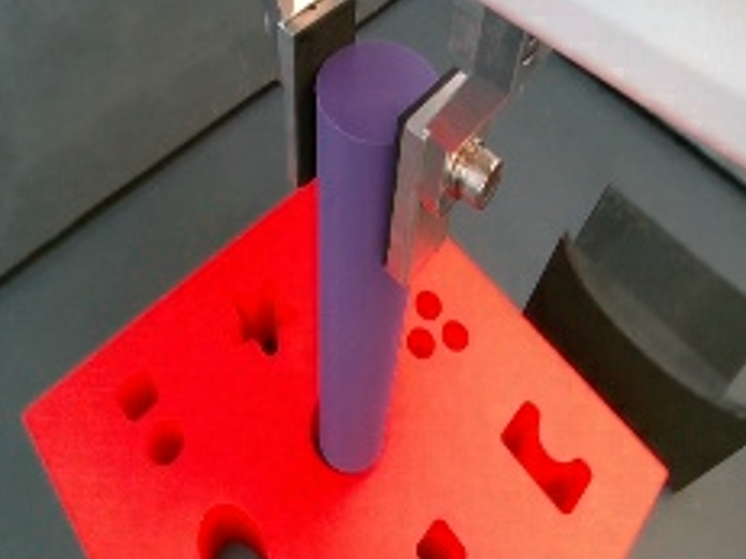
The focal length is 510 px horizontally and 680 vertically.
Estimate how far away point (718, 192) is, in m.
0.419
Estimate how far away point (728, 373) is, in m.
0.333
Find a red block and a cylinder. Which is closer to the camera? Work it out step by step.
Red block: pixel (502, 508), depth ≈ 24.2 cm
Cylinder: pixel (363, 92), depth ≈ 13.1 cm
Comparison: 13.1 < 24.2
Closer: cylinder
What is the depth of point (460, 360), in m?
0.276
